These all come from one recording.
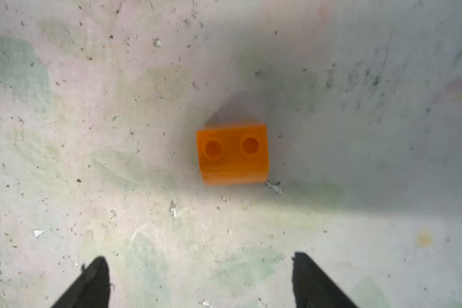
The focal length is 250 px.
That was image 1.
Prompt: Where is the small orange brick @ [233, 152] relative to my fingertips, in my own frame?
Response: right: 1.6 cm, up: 2.6 cm and forward: 3.3 cm

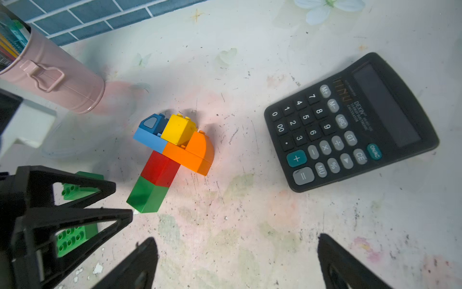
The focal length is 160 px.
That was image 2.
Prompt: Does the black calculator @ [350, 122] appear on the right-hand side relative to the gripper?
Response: yep

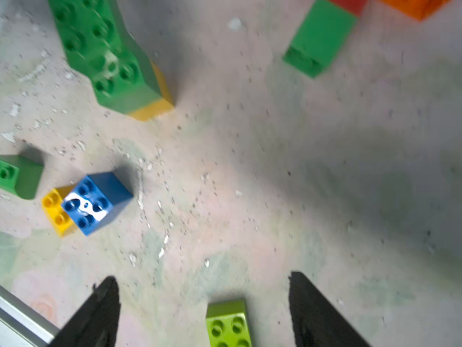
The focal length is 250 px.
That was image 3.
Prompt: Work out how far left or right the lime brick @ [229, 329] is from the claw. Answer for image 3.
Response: right: 2.2 cm

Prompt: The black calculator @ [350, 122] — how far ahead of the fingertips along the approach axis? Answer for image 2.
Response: around 12.9 cm

